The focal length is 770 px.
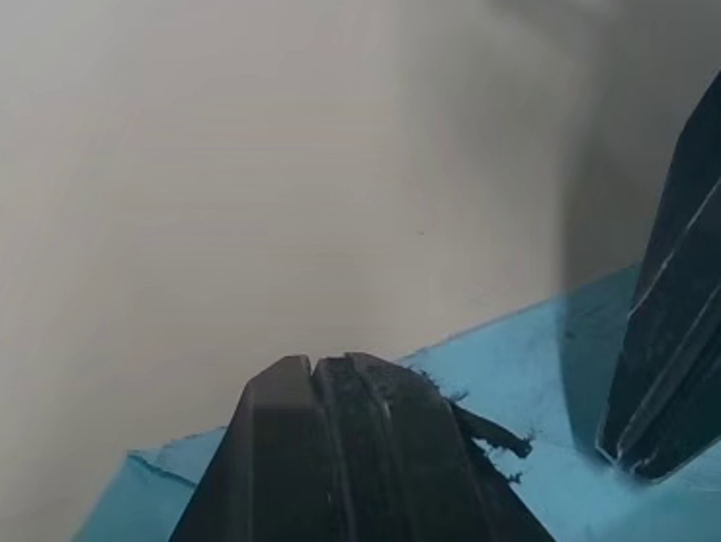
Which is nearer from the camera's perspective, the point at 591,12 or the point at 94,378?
the point at 94,378

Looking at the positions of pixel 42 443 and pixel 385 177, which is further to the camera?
pixel 385 177

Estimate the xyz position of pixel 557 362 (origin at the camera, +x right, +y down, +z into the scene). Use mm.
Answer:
(26, 12, 106)

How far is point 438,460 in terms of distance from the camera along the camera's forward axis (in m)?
0.069

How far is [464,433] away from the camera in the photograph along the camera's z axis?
0.074m

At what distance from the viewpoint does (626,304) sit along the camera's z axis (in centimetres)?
10.9

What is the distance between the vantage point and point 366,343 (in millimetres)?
114

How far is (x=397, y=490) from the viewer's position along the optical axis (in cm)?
6.5

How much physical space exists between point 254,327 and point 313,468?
52mm

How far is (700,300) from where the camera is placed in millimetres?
91

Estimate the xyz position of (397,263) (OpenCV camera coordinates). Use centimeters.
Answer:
(0.6, -0.1, 12.4)

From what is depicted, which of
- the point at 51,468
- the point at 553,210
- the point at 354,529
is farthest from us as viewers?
the point at 553,210

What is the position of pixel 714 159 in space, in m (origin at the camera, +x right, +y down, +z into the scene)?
(0.041, -0.013, 0.095)

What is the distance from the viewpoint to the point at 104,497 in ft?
0.306

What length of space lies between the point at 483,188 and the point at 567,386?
4.3cm

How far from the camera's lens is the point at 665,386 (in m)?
0.092

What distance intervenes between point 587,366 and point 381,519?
53mm

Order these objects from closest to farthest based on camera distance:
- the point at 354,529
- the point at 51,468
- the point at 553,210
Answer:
the point at 354,529 → the point at 51,468 → the point at 553,210

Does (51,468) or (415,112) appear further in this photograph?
(415,112)

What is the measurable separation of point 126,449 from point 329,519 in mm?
47

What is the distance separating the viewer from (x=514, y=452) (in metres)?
0.097

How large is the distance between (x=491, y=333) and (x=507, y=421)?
0.012 meters
